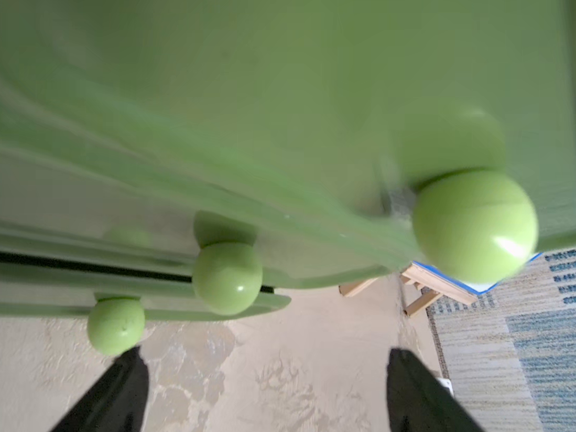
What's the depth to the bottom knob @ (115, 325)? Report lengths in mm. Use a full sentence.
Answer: The range from the camera to the bottom knob @ (115, 325) is 146 mm.
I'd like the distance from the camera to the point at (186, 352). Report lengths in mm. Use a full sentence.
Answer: The range from the camera to the point at (186, 352) is 228 mm.
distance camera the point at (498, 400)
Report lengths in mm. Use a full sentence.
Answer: The point at (498, 400) lies at roughly 607 mm from the camera.
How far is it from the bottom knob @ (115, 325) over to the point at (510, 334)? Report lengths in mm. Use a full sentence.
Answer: The actual distance between the bottom knob @ (115, 325) and the point at (510, 334) is close to 641 mm.
